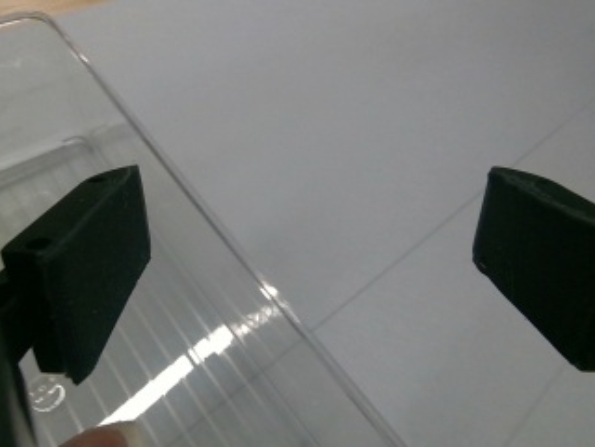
From the camera's viewpoint, the closer of point (4, 293) and point (12, 41) is point (4, 293).
Point (564, 41) is at a depth of 387mm.
The distance between the lens and point (555, 423) is 188mm.
